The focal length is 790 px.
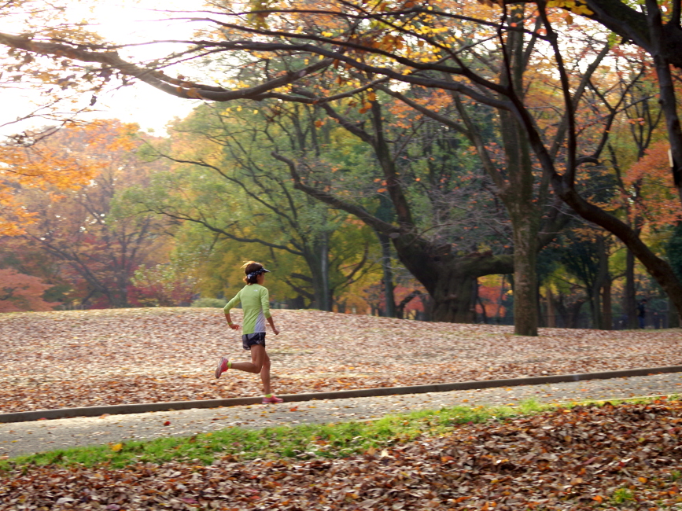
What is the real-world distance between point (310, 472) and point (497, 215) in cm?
2246

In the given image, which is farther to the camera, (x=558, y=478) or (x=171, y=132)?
(x=171, y=132)

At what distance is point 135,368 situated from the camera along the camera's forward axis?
51.5ft

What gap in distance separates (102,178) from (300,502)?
45.6 meters

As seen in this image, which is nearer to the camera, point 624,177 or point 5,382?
point 5,382

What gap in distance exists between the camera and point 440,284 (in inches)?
1131

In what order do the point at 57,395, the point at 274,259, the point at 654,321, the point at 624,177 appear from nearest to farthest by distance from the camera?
the point at 57,395
the point at 624,177
the point at 274,259
the point at 654,321

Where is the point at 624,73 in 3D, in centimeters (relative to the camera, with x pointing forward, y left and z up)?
(2578, -935, 601)

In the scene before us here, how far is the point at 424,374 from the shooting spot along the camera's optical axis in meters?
13.6

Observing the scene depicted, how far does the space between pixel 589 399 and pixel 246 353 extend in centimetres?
983

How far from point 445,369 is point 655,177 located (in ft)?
61.3

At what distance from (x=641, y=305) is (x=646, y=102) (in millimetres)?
22826

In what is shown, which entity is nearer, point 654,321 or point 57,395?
point 57,395

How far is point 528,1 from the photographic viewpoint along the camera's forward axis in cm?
721

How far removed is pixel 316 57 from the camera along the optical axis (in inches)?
828

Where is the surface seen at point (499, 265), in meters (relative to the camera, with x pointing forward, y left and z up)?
(27.74, -5.59, -0.35)

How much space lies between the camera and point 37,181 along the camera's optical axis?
1775 centimetres

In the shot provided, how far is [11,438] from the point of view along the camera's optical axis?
347 inches

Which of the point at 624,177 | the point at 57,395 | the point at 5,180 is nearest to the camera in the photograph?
the point at 57,395

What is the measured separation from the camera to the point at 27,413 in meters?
10.2

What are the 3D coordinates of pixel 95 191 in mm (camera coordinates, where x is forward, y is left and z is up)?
(48981, 15113, 3950)

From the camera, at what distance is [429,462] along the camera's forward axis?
7.03 metres

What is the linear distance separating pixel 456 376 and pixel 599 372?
7.81 ft
